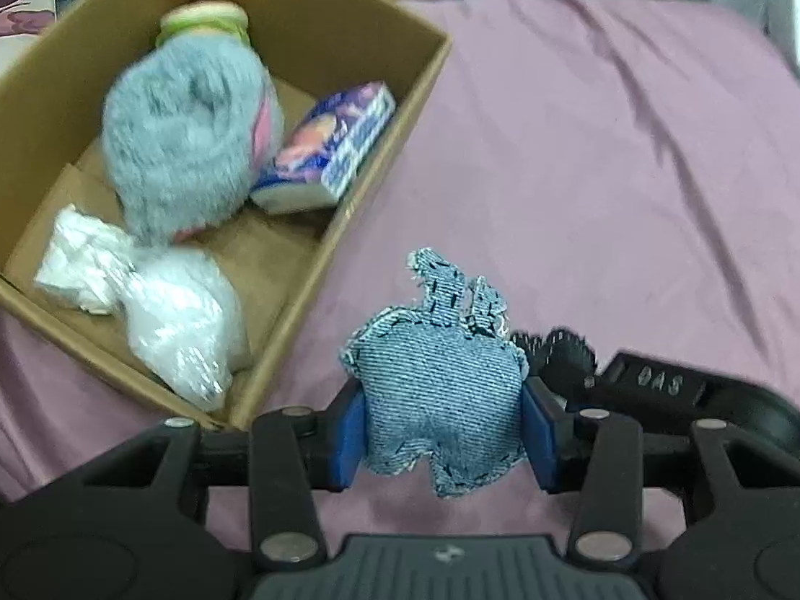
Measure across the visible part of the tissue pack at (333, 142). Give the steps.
Physical size ≈ 7.8 cm
Edge pixels: (281, 214), (378, 81)
Size in the image = √((378 − 281)² + (214 − 81)²) = 165 px
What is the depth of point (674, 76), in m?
0.41
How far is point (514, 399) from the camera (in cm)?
13.0
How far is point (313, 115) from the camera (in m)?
0.26
